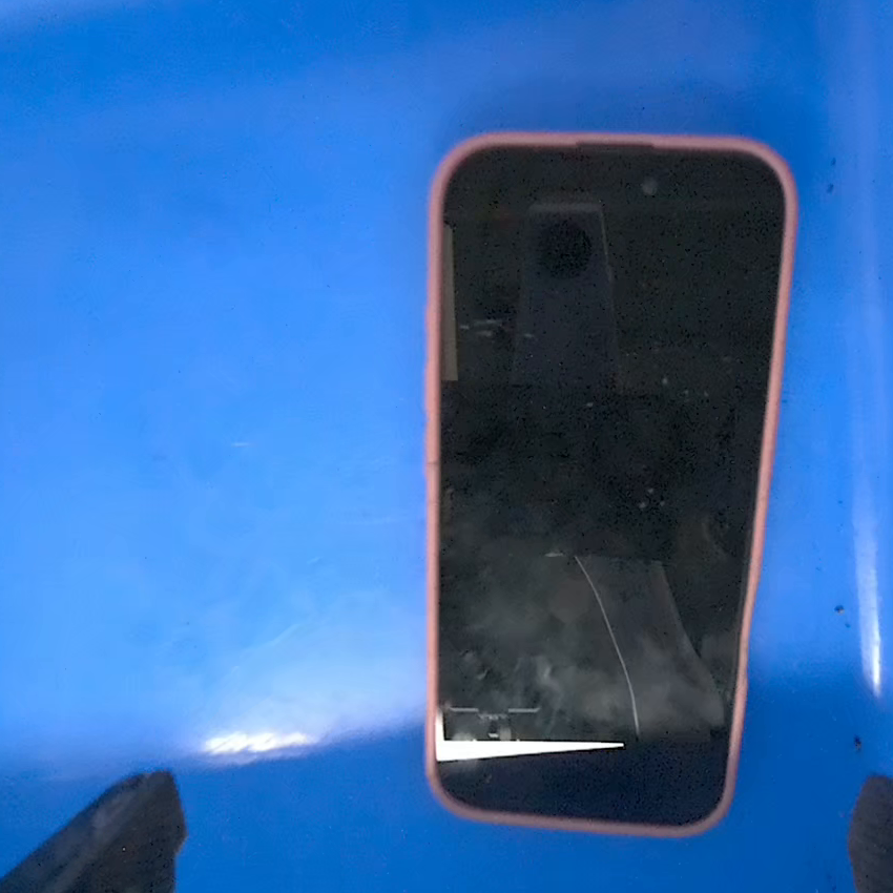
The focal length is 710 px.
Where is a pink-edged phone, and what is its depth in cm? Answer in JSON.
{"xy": [603, 461], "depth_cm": 15.6}
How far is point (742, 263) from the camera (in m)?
0.15
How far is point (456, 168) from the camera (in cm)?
15.0
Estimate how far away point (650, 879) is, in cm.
18.0
